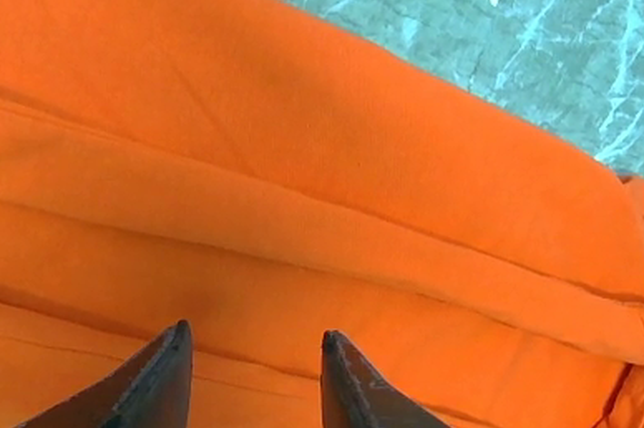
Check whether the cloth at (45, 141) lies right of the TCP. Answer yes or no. No
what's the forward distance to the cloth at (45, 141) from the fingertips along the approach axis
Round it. 3 inches
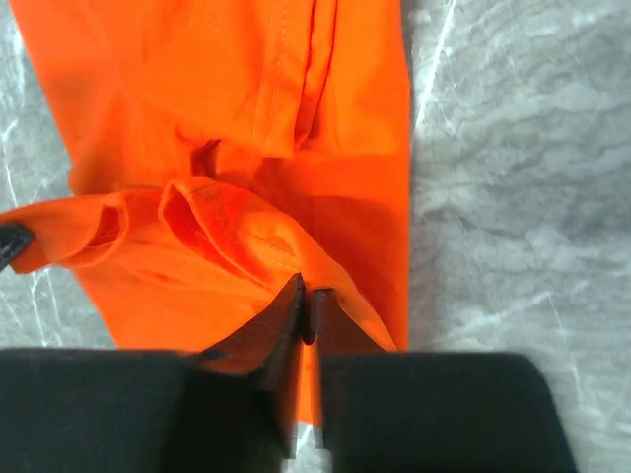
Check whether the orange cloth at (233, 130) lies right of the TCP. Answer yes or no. No
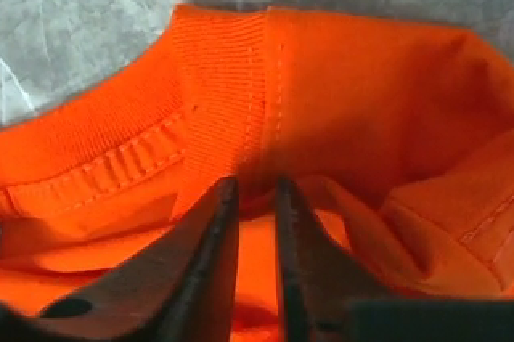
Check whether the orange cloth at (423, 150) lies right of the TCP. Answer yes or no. Yes
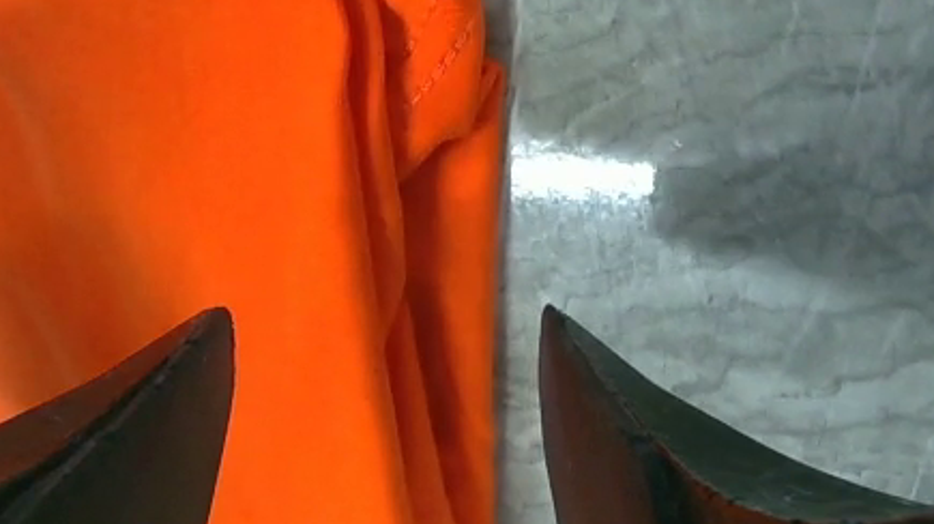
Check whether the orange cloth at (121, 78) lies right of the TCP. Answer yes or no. No
